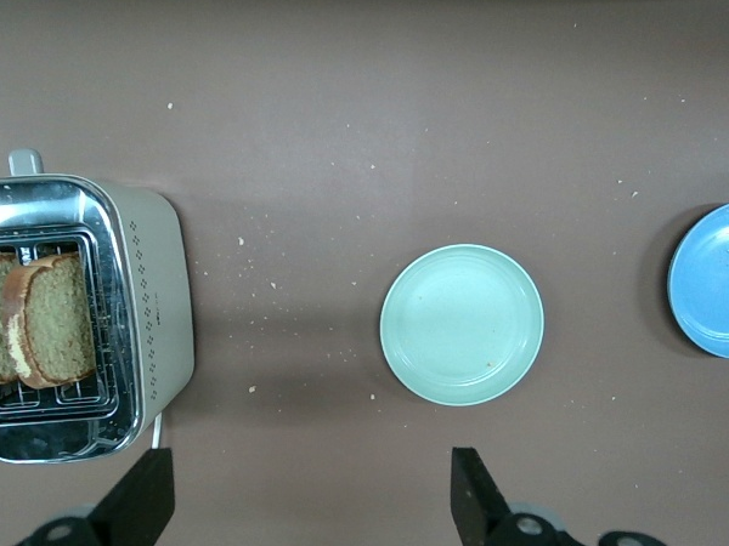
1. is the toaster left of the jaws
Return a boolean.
True
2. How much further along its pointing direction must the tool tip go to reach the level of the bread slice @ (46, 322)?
About 7.9 inches.
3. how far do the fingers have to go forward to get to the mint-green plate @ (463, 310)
About 16.4 inches.
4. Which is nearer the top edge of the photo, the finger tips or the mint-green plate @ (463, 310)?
The mint-green plate @ (463, 310).
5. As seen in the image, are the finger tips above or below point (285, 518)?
Above.
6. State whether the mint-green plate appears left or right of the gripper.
Right.
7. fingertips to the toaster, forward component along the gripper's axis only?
About 8.8 inches.
